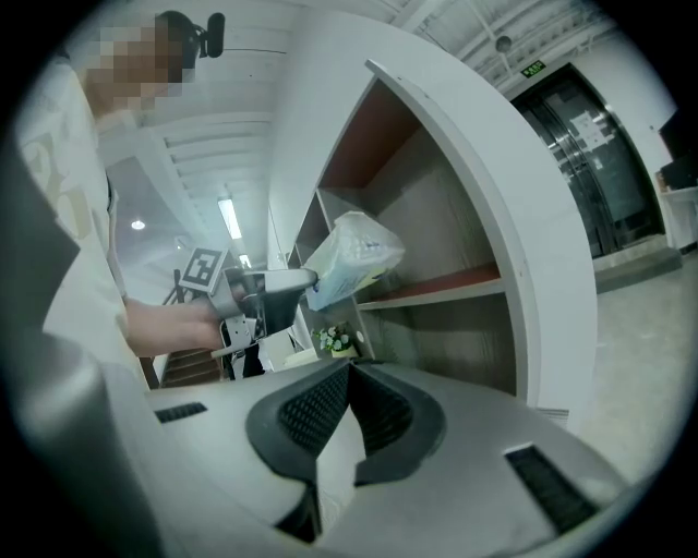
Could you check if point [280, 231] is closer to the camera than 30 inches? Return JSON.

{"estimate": false}

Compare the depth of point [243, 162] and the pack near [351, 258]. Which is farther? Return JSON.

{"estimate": "point [243, 162]"}

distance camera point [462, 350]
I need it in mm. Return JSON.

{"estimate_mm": 272}

